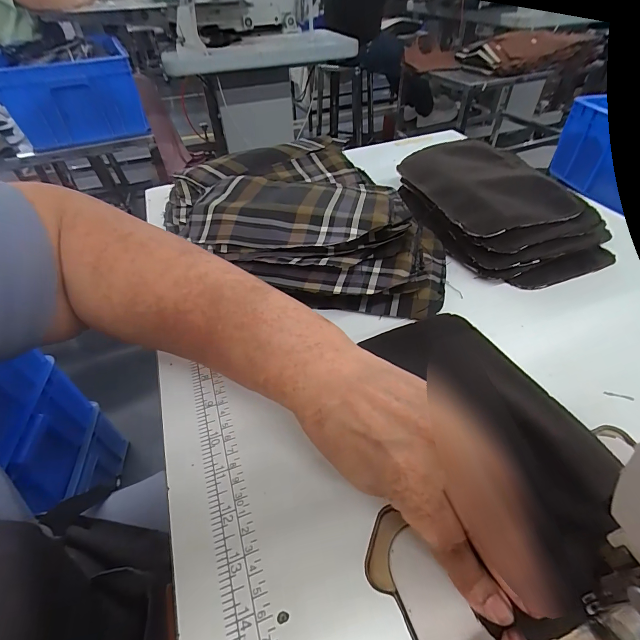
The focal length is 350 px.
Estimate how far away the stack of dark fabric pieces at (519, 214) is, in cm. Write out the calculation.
Opposite edges: (412, 152), (584, 275)
Physical size ≈ 23.5 cm
Apparent size = sqrt((584 - 412)^2 + (275 - 152)^2) = 211 px
Depth = focal length * physical size / apparent size = 350 * 23.5 / 211 = 39.0 cm
